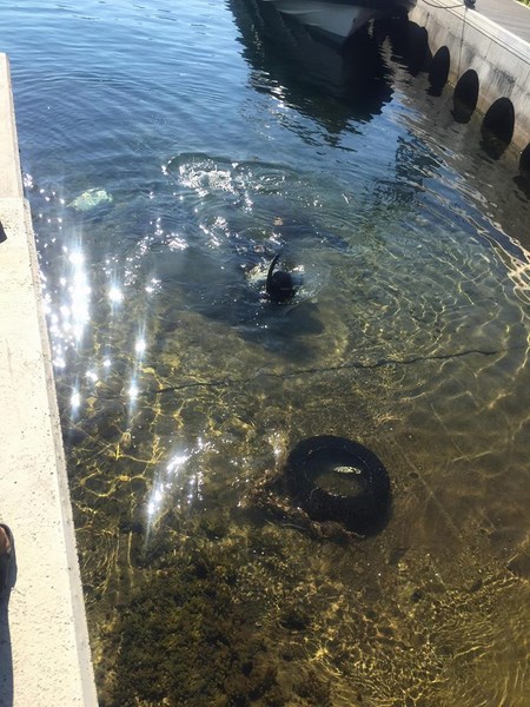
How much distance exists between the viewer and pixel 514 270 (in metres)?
10.9

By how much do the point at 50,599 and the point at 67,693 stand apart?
65cm

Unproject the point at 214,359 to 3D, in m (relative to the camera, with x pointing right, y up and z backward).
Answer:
(-0.75, -0.10, -7.93)

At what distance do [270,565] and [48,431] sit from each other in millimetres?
2655

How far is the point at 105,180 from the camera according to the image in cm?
1198

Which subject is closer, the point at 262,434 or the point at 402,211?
the point at 262,434

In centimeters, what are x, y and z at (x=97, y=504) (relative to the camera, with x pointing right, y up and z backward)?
(-188, -170, -596)

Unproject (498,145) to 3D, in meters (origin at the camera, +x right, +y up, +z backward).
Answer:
(7.58, 6.74, -17.23)

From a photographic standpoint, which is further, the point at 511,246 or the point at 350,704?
the point at 511,246

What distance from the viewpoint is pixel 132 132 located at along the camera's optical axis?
14453mm

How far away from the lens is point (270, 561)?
18.6 ft

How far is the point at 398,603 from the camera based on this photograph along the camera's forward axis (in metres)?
5.48

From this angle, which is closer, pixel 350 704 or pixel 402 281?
pixel 350 704

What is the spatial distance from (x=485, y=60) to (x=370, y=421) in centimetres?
1762

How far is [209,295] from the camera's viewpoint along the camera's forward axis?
9125 mm

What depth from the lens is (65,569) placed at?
4070 millimetres

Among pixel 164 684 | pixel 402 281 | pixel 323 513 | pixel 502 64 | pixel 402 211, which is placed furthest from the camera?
pixel 502 64

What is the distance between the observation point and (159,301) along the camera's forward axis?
8867 millimetres

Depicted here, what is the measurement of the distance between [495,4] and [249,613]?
90.8ft

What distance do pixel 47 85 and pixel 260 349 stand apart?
13.8 meters

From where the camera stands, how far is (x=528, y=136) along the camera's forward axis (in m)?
16.4

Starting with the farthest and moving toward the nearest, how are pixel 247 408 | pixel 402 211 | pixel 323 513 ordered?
pixel 402 211
pixel 247 408
pixel 323 513

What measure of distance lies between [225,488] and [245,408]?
1.30m
